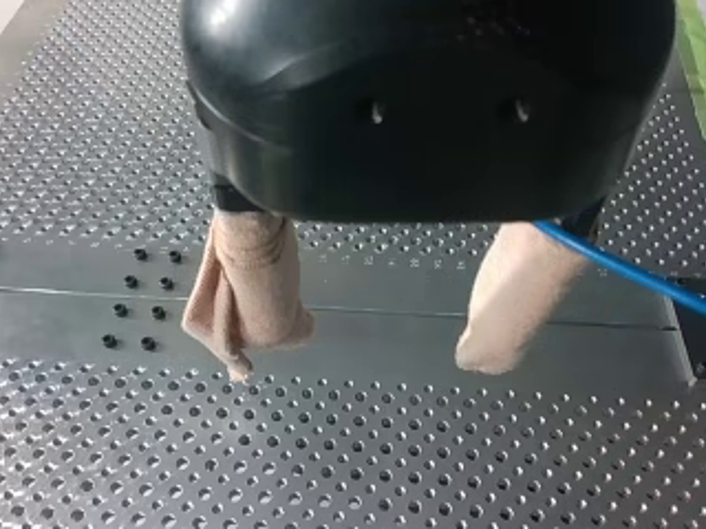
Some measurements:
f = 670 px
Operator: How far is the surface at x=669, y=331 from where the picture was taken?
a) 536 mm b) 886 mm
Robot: a
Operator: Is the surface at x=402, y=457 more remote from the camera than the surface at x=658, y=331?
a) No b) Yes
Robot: a
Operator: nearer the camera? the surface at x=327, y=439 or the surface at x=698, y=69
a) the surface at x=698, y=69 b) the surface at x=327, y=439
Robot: b
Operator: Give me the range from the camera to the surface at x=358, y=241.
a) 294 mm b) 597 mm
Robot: b
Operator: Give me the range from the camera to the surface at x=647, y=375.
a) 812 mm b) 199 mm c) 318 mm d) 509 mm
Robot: d
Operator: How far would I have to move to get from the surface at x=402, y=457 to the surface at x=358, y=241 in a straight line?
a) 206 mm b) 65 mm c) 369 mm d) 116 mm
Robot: a
